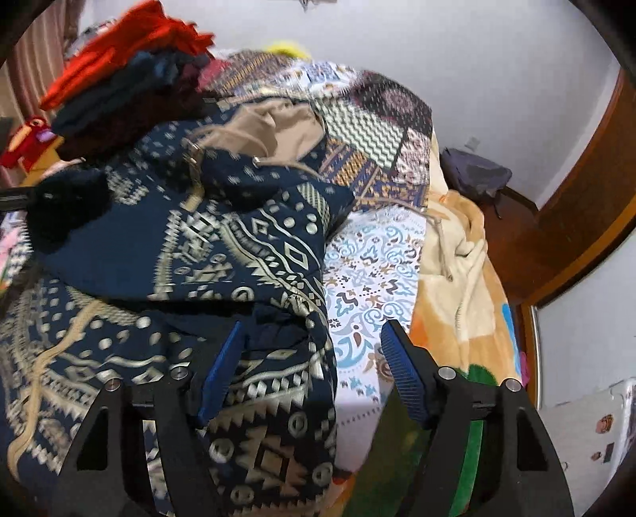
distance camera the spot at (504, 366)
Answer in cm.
The spot at (504, 366) sits about 17.4 centimeters away.
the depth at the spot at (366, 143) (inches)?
Around 17.0 inches.
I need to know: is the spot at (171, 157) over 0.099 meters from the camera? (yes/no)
Yes
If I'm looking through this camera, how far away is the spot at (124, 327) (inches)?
The depth is 5.2 inches.
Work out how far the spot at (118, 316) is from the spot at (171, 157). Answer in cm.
I get 18.1 centimeters.
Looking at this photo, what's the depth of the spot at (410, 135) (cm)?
Looks like 49.2 centimeters.
